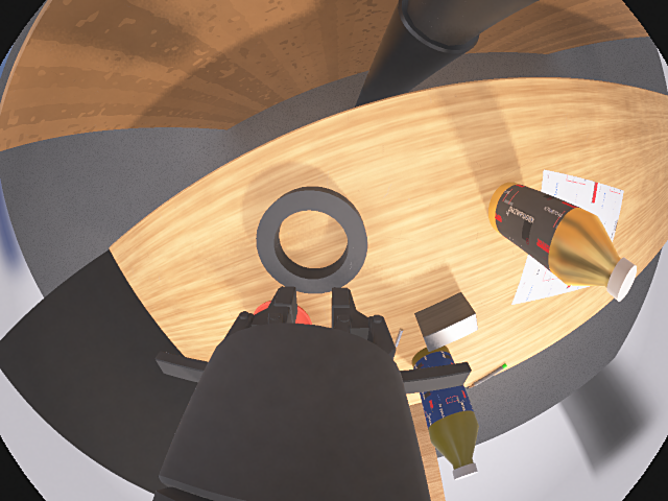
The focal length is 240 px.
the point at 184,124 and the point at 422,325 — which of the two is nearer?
the point at 422,325

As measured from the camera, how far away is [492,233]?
250mm

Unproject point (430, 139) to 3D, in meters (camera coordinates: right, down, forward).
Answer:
(0.098, -0.113, 0.210)

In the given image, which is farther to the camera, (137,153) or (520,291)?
(137,153)

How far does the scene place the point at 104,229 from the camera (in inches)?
41.62

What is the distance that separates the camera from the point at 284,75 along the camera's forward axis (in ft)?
1.799

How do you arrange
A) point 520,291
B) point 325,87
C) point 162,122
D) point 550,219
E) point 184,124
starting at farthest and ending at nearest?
point 325,87
point 184,124
point 162,122
point 520,291
point 550,219

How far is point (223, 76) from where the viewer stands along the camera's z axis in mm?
396

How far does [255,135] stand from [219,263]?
793 millimetres

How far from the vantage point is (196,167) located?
92.2 cm

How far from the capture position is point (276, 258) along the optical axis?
0.800 ft

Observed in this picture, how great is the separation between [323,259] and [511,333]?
36.6 centimetres

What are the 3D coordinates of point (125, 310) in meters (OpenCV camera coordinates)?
(-0.497, 0.143, 0.400)

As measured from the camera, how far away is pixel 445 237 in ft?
0.835

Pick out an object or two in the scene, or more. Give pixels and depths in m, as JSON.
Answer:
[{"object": "pen", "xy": [488, 376], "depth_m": 0.369}, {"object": "box", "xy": [447, 321], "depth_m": 0.258}, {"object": "bottle", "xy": [561, 238], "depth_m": 0.127}]

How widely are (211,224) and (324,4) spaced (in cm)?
41.4

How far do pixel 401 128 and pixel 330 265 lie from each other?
0.167 m

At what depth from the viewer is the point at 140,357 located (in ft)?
1.287
